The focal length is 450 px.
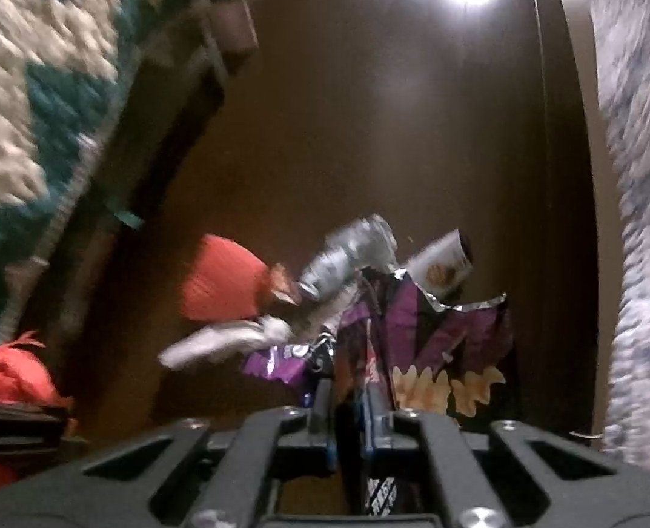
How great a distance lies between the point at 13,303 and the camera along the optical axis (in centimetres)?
32.0

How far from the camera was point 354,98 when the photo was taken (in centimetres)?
64.2

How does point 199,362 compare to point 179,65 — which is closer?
point 199,362

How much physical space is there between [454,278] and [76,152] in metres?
0.397

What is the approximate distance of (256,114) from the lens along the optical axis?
0.645 meters

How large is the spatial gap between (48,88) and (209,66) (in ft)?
1.108

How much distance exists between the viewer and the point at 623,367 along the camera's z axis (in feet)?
0.649

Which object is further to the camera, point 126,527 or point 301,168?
point 301,168

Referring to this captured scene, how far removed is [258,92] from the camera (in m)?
0.664

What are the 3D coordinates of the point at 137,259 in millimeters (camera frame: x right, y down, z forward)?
(-243, -8, 552)

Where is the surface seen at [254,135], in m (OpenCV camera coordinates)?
(-0.102, -0.183, 0.625)

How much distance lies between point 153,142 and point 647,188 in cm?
52.2

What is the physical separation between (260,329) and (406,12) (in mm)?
634

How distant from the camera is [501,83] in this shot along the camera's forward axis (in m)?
0.637

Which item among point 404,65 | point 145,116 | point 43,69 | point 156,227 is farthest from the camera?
point 404,65

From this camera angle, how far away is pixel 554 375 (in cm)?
43.2

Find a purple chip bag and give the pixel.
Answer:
[434, 353]

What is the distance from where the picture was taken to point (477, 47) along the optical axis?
678 millimetres
